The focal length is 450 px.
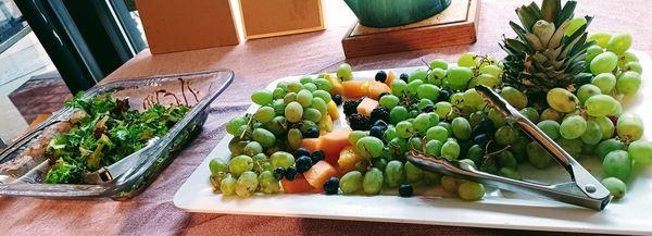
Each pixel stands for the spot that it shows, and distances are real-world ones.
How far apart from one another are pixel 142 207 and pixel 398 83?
0.41 metres

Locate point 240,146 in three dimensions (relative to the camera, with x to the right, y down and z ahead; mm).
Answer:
(-116, 39, 620)

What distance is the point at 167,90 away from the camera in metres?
0.95

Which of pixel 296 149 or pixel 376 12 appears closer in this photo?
pixel 296 149

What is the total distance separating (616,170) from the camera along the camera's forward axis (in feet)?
1.40

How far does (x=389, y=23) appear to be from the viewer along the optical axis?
3.07 ft

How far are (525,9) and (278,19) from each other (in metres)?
0.76

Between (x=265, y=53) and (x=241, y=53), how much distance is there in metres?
0.08

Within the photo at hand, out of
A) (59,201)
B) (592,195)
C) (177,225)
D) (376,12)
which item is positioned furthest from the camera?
(376,12)

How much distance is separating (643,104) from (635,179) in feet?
0.44

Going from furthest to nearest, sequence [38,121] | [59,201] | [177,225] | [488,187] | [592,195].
1. [38,121]
2. [59,201]
3. [177,225]
4. [488,187]
5. [592,195]

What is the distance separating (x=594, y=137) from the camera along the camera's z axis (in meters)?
0.46

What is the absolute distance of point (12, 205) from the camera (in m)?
0.77

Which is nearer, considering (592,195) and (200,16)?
(592,195)

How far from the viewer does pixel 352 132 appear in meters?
0.56

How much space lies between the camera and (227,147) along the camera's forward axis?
660 millimetres

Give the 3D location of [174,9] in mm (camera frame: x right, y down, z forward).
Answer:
(-408, -293, 1222)

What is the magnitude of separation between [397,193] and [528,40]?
0.23m

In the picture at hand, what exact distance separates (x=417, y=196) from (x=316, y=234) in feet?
0.41

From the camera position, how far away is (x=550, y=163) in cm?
48

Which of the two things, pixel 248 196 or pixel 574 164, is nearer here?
pixel 574 164

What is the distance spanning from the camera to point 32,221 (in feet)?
2.34

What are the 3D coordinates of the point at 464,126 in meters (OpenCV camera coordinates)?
(0.16, 0.01, 0.52)
